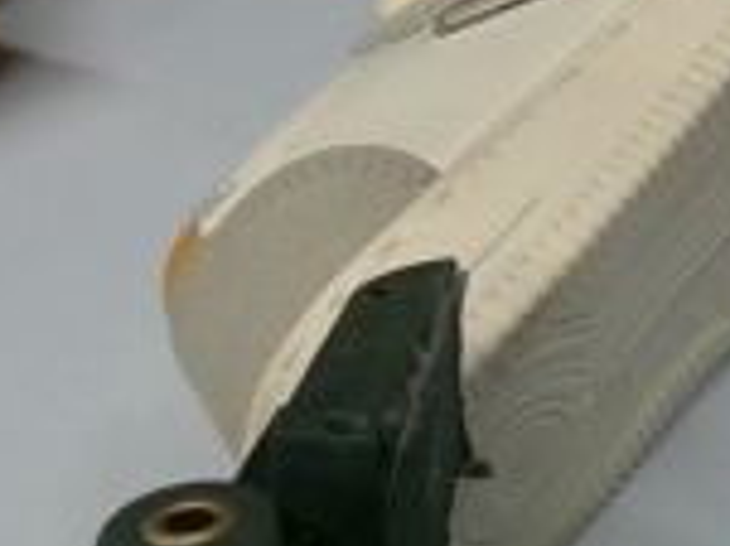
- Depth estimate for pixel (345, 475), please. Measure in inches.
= 2.8
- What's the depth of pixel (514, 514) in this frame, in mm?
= 142
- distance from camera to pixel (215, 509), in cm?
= 7.2
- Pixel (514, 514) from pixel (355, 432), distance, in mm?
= 76
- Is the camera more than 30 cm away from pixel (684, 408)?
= Nope.
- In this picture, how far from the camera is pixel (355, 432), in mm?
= 72
